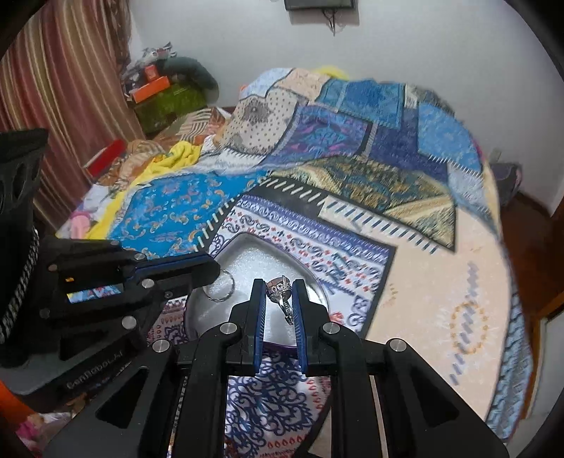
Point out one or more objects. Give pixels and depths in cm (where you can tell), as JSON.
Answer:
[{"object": "ornate ring", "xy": [279, 290]}, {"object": "heart-shaped box", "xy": [247, 254], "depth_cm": 17.8}, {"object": "plain hoop ring", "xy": [219, 288]}]

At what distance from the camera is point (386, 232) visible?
0.650 feet

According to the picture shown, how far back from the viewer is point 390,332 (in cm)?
14.5

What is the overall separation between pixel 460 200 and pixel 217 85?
1804 mm

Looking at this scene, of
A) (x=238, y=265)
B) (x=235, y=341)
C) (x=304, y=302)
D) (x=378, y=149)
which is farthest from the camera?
(x=378, y=149)

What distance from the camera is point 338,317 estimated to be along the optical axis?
162 mm

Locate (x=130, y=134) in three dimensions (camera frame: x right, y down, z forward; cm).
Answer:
(-123.3, -84.1, 142.1)

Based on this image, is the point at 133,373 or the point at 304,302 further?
the point at 304,302

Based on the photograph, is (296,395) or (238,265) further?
(238,265)

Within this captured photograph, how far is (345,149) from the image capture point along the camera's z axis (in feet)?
1.226

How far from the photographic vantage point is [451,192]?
234 mm

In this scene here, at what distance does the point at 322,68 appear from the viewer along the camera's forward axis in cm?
105.3

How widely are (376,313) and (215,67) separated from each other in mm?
1838

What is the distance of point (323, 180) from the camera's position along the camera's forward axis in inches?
9.37

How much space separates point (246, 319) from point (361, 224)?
16.2 centimetres

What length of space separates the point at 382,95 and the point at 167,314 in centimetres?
73.0

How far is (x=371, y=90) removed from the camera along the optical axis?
1.697ft

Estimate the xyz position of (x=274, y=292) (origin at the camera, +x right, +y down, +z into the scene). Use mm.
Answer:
(0, 34, 123)
